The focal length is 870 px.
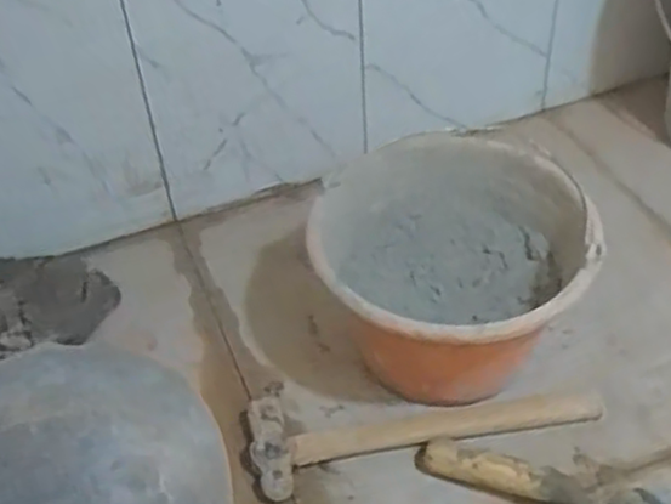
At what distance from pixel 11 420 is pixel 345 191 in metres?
0.580

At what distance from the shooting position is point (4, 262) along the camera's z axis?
0.975 metres

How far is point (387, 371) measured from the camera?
2.709 feet

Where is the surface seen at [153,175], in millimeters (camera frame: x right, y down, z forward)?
(-208, -88, 986)

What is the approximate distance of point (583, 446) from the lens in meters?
0.785

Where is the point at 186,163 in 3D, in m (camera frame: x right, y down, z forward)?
(-0.174, -0.103, 1.010)

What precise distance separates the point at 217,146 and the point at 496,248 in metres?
0.351

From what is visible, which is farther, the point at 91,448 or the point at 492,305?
the point at 492,305

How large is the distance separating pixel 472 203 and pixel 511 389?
181mm

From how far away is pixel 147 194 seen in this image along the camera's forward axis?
1.005 m

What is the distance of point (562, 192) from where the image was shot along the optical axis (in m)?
0.843

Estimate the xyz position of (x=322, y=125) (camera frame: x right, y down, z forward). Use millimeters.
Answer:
(-16, -150, 1041)

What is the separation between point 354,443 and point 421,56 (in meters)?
0.490

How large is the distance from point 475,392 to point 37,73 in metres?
0.531

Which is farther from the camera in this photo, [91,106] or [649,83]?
[649,83]

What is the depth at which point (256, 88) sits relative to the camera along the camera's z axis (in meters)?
0.982

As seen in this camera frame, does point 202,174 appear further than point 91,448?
Yes

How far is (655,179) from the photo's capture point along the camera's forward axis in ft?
3.569

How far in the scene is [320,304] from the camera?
0.930 metres

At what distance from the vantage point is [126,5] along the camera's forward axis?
86.8cm

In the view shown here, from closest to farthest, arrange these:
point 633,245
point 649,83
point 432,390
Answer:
point 432,390 → point 633,245 → point 649,83

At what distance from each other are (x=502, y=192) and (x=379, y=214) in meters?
0.120

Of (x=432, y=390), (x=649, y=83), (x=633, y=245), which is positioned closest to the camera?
(x=432, y=390)
